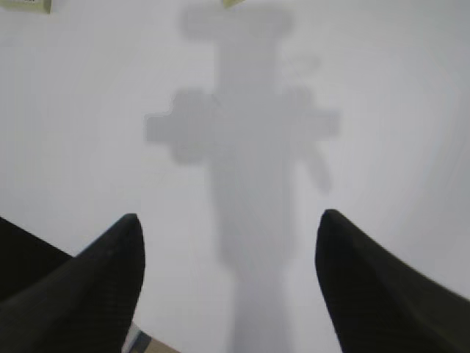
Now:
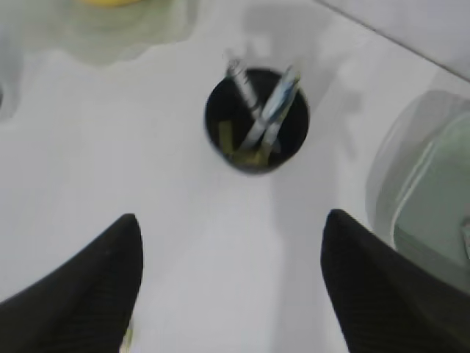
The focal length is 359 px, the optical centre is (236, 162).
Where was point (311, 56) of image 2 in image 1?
out of view
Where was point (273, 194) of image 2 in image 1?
out of view
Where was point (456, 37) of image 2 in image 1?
out of view
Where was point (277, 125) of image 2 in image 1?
out of view
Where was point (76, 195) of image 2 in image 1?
out of view
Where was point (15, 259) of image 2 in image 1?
out of view
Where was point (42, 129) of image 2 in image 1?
out of view
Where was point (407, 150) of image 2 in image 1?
out of view
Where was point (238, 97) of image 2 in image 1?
out of view
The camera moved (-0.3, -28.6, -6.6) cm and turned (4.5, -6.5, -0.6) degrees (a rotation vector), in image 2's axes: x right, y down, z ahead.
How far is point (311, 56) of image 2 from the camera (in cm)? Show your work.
Same point in image 1: out of view, so can't triangulate
Estimated depth ~ 37.5 cm
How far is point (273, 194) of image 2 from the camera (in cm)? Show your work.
Same point in image 1: out of view, so can't triangulate
Estimated depth ~ 36.6 cm
